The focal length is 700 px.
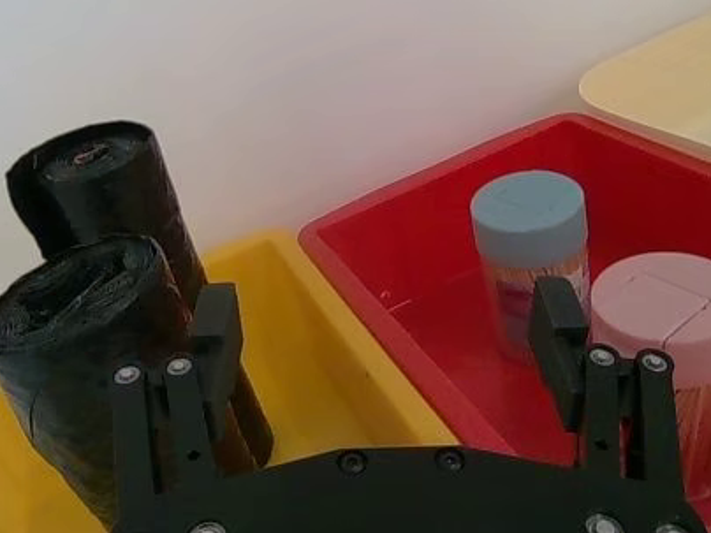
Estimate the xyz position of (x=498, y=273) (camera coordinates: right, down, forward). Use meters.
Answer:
(0.061, 0.003, 0.293)

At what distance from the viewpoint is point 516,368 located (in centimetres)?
33.4

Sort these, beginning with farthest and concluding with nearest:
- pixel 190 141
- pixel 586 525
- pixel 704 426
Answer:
pixel 190 141 → pixel 704 426 → pixel 586 525

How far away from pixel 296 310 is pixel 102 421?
183 mm

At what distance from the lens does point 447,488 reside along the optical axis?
0.387 ft

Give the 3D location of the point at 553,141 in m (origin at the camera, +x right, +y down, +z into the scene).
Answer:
(0.115, -0.073, 0.396)

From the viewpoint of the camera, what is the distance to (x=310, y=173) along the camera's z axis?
388 mm

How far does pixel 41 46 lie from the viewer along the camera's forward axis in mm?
300

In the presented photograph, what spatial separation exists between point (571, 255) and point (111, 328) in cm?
19.1

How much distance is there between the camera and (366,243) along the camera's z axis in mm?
371

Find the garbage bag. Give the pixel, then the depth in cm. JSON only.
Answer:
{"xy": [69, 326], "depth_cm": 15.6}

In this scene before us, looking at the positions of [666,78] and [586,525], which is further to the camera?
[666,78]

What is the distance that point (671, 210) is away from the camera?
0.339m

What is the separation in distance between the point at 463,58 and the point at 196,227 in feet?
0.609

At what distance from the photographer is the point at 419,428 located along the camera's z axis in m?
0.235

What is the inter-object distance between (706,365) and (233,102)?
0.247 metres

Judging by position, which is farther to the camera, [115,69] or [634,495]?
[115,69]

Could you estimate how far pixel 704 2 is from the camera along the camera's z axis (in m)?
0.479
